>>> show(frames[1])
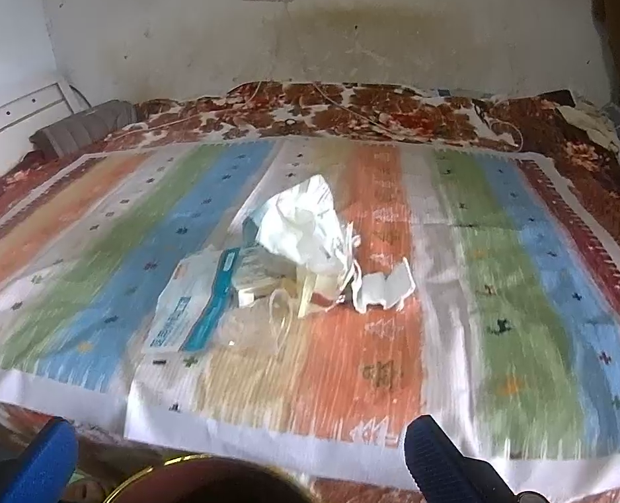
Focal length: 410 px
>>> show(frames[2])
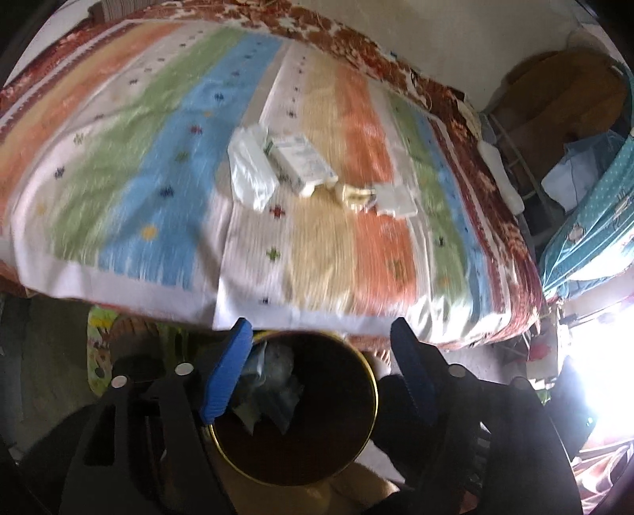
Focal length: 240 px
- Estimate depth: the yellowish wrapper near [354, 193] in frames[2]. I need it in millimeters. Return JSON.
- {"answer_mm": 345}
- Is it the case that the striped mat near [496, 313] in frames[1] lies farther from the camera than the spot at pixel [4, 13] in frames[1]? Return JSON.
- {"answer": false}
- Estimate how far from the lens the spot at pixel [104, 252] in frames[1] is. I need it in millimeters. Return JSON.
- {"answer_mm": 625}
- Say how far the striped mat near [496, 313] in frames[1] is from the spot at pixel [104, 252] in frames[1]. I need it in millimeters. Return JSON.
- {"answer_mm": 604}
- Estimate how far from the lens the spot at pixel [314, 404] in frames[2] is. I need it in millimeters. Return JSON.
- {"answer_mm": 442}
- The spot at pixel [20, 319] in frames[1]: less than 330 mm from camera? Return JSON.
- {"answer": false}
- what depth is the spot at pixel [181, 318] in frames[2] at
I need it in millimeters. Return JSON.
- {"answer_mm": 240}
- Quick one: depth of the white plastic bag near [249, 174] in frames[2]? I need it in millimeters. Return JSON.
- {"answer_mm": 295}
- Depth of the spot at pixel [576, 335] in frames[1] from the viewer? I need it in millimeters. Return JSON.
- {"answer_mm": 411}
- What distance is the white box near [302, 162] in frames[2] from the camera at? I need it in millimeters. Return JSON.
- {"answer_mm": 321}
